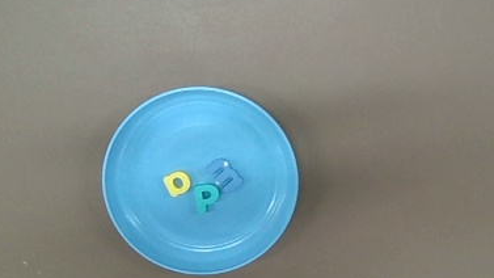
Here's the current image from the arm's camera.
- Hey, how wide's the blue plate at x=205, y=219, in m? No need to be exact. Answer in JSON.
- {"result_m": 0.20}
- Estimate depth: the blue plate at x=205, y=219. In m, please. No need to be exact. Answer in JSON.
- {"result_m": 0.54}
